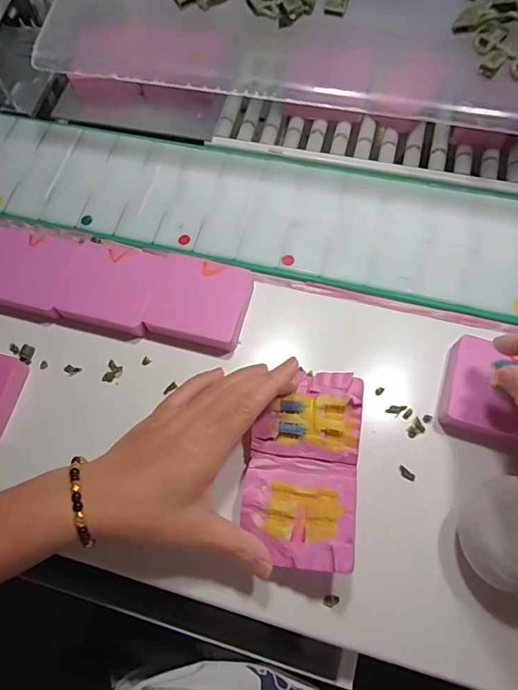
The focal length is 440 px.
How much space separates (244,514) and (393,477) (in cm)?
11.3

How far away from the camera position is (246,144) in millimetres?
458

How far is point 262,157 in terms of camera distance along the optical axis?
44.3 cm

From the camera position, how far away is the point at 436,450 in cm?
33.1

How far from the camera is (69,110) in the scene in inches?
19.49

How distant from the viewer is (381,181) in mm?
426

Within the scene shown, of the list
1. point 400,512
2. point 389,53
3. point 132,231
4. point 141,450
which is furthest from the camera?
point 389,53

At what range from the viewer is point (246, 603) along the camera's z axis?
0.293 metres

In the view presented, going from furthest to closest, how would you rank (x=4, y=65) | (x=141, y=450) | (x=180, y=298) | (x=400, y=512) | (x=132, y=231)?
1. (x=4, y=65)
2. (x=132, y=231)
3. (x=180, y=298)
4. (x=400, y=512)
5. (x=141, y=450)

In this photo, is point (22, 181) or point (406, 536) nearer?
point (406, 536)

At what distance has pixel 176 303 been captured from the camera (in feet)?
1.195

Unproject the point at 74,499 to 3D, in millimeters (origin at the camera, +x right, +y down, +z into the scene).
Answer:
(-110, 92, 252)

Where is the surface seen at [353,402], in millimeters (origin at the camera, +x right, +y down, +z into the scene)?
(68, 42, 321)

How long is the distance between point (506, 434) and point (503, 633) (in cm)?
12.9

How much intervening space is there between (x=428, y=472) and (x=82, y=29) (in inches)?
20.42

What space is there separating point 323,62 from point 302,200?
173 mm

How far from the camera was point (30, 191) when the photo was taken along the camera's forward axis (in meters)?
0.428

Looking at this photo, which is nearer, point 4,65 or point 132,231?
point 132,231

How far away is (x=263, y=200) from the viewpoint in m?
0.416

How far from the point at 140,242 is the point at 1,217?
144mm

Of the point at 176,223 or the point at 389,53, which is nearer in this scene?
the point at 176,223

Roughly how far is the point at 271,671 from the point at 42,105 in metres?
0.587

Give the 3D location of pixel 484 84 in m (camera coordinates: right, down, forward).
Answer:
(0.209, -0.241, 0.445)
